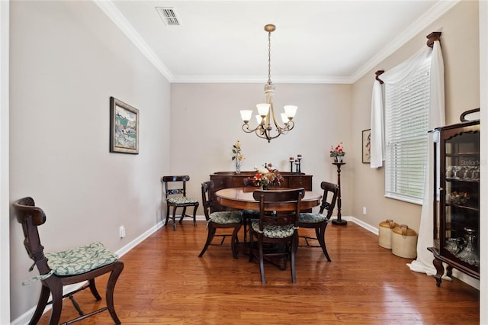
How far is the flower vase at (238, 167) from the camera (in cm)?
457.0
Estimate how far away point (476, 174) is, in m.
1.950
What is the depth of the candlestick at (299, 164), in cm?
455.9
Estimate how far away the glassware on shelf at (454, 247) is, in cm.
210.0
